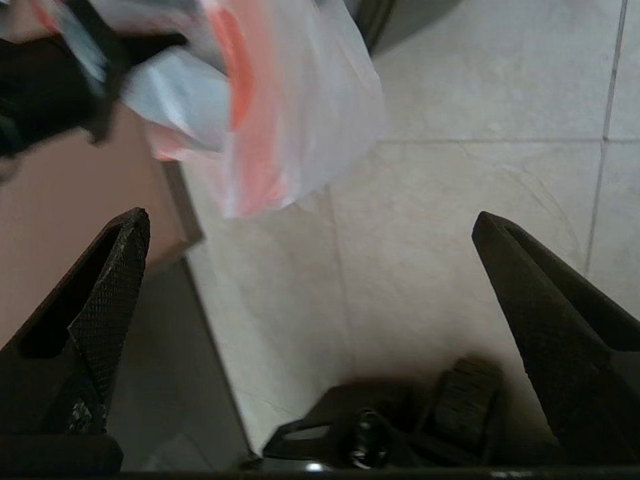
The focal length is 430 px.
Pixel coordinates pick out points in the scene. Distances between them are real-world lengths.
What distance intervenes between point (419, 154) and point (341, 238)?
0.563ft

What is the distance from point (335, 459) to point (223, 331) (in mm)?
496

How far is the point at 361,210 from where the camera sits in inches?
22.08

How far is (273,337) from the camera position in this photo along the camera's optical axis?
0.806 m

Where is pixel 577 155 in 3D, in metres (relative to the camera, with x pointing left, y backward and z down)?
(-0.247, -0.439, -0.082)

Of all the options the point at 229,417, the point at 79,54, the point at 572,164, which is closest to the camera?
the point at 79,54

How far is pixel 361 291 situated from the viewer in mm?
624

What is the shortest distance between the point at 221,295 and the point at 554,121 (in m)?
0.634

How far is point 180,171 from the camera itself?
2.431 ft

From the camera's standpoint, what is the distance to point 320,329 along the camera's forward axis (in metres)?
0.717

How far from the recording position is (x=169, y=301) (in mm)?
878

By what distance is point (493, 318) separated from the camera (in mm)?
523

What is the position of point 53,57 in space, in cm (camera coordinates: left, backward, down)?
(17.0, -25.8, -11.7)

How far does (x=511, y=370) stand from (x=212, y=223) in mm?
517

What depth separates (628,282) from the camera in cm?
46.9

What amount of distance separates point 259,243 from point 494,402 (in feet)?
1.318

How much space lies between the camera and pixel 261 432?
1.018 m

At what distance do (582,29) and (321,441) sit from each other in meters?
0.481

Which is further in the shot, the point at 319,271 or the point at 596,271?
the point at 319,271

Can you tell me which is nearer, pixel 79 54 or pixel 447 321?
pixel 79 54

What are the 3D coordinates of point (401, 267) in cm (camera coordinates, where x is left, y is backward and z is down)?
(-10.1, -56.5, 3.5)

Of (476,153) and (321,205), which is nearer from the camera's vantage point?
(476,153)

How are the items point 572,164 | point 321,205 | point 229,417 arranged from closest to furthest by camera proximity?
point 572,164 → point 321,205 → point 229,417
